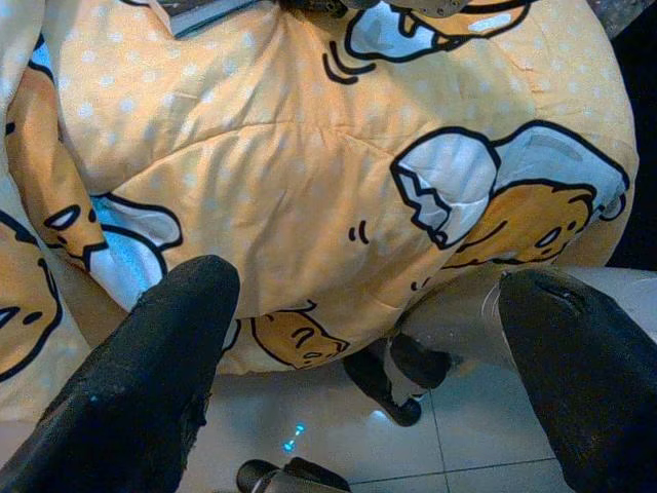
The z-distance from the camera to pixel (556, 135) is 37.8 cm.
Measured from the camera, pixel (193, 104) is 29.8 cm away.
The distance separating pixel (130, 295) and pixel (556, 135) is roughly 39.6 cm.
Pixel (264, 60) appears at a camera distance of 31.3 cm.
Looking through the camera, pixel (638, 446) is about 6.3 cm away.
The vector from pixel (396, 218) to pixel (193, 104) has a length of 19.0 cm.
Pixel (396, 218) appears at a camera distance of 37.6 cm.
In this photo, of pixel (130, 295) and pixel (492, 197), the one closer to the camera is pixel (130, 295).
